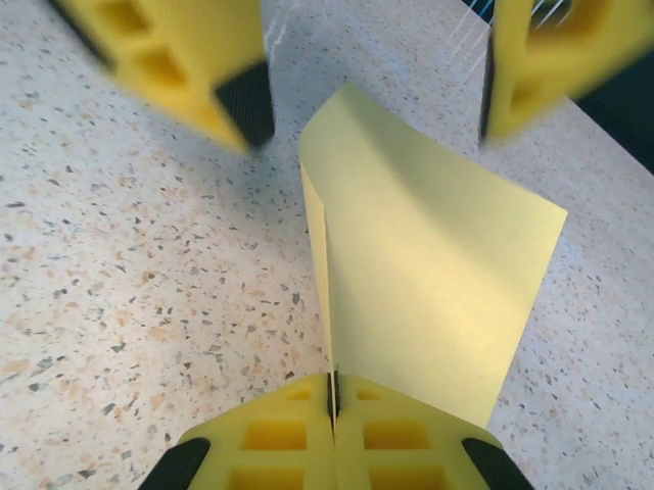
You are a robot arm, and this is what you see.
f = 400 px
Which one's further back, the point at (573, 428) or the point at (255, 119)? Answer in a sentence.
The point at (573, 428), it's more distant.
Are the camera and the point at (241, 29) less than 200 mm apart? Write 1 for yes and 0 for no.
1
Between the point at (633, 411) and the point at (258, 351), how far is it? (in mm) Tell me briefly.
Estimated: 187 mm.
Which is at a greater distance from the camera, the point at (258, 351) or the point at (168, 428)? Tell me briefly.
The point at (258, 351), I'd say.
Tell me how far it is between the point at (168, 428) and the point at (573, 428). (in mm) Tell me briefly.
Approximately 165 mm.
